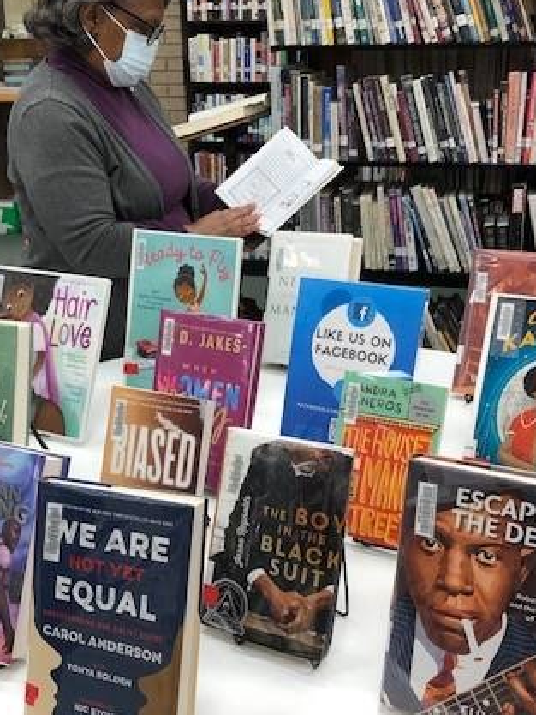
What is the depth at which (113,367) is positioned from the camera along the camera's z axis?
1.68 metres

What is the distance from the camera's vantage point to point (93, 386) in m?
1.33

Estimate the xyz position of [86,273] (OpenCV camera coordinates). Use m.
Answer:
(-0.37, -0.17, 1.73)

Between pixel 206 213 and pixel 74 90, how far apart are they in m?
0.52

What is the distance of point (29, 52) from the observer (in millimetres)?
5954

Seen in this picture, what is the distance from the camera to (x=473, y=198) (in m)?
3.42

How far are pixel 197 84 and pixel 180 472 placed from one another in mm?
4184

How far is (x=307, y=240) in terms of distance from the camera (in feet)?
4.97

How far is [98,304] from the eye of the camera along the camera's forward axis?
130 centimetres

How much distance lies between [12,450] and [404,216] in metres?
2.76

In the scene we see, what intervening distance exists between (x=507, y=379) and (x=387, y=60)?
110 inches

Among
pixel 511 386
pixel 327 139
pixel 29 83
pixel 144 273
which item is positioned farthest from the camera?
pixel 327 139

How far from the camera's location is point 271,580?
92 cm

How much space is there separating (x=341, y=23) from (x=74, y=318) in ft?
7.51

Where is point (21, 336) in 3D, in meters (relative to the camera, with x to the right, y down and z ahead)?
(-0.34, -0.03, 1.17)

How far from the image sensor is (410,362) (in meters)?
1.26

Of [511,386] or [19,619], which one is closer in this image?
[19,619]

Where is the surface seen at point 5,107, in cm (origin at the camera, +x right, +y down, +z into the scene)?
(-195, -186, 637)

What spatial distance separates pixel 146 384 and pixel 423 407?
0.53 meters

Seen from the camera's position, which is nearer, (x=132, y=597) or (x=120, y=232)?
(x=132, y=597)

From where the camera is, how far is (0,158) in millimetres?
6645

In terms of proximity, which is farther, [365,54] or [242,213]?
[365,54]

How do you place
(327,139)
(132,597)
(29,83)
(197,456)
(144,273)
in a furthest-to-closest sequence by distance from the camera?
1. (327,139)
2. (29,83)
3. (144,273)
4. (197,456)
5. (132,597)
